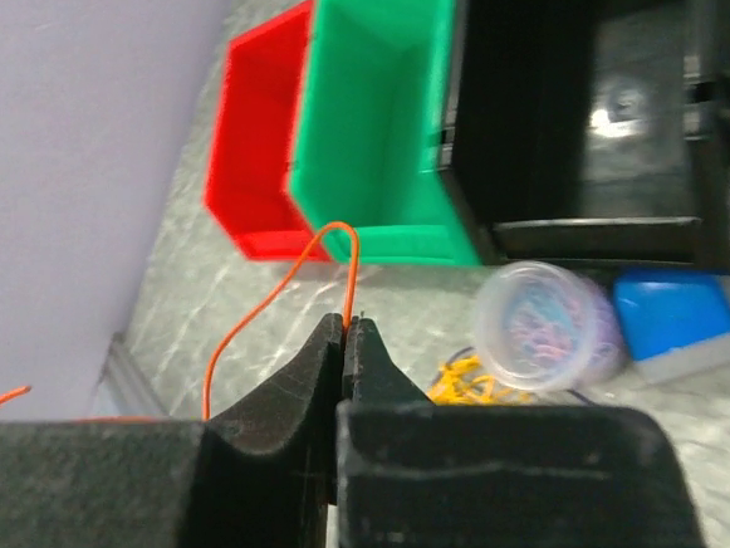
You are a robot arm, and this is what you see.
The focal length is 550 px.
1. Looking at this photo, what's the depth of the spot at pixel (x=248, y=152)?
Close to 45.9 cm.
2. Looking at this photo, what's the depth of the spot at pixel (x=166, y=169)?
Close to 69.2 cm.
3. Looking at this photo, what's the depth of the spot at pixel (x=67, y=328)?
Close to 68.9 cm.
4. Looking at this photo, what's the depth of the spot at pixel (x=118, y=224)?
Close to 68.2 cm.
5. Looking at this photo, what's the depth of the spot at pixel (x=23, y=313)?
Close to 65.3 cm.
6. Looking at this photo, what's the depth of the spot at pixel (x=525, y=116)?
Close to 30.4 cm.
